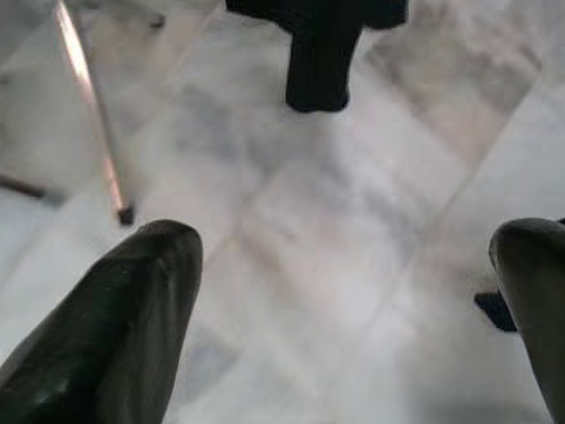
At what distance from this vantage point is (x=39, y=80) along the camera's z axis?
974 millimetres

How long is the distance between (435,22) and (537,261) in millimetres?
1032

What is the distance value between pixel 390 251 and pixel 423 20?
1.709ft

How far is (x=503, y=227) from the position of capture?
10.1cm

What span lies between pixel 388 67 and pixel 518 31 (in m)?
0.298

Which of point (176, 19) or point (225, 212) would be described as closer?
point (225, 212)

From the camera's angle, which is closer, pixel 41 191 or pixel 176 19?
pixel 41 191

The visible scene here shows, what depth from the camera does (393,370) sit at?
72.9 cm

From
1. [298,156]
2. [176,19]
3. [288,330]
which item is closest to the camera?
[288,330]

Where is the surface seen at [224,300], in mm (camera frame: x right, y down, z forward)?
(-92, 143, 786)

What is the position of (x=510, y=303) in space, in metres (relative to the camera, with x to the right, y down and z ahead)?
(0.045, 0.018, 0.091)

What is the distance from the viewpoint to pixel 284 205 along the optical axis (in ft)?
2.773

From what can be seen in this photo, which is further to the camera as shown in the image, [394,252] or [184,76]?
[184,76]

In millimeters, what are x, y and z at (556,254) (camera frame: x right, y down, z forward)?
(46, 7, 77)

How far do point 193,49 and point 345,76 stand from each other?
0.392m

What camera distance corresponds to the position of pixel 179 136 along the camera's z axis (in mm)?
911

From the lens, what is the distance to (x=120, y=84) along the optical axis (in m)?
0.959

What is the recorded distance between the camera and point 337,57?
2.196ft

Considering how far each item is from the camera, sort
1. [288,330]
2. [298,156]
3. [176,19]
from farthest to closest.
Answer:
[176,19]
[298,156]
[288,330]

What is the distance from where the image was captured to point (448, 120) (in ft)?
2.937

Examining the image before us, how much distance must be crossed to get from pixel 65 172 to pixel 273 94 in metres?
0.410

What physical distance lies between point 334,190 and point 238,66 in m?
0.330

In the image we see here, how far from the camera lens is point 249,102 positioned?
36.67 inches
